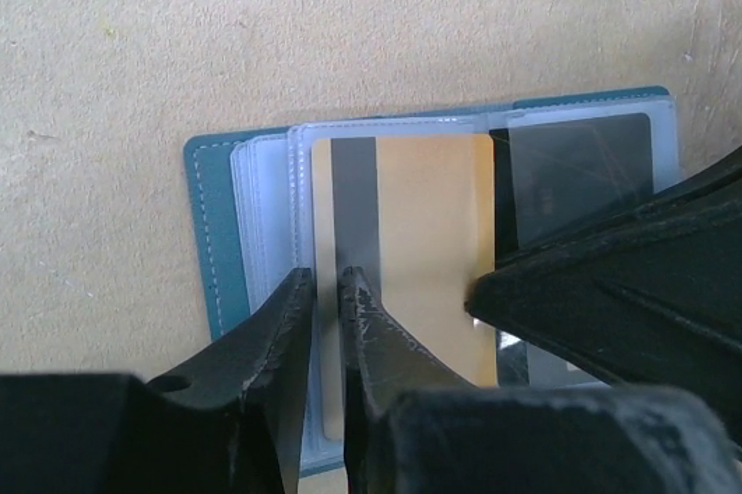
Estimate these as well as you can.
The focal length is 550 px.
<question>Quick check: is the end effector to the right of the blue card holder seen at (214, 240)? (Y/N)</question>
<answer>Y.</answer>
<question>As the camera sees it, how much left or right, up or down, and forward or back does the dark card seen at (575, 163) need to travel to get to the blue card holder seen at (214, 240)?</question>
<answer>Left 10.9 cm, down 2.3 cm, back 1.6 cm.</answer>
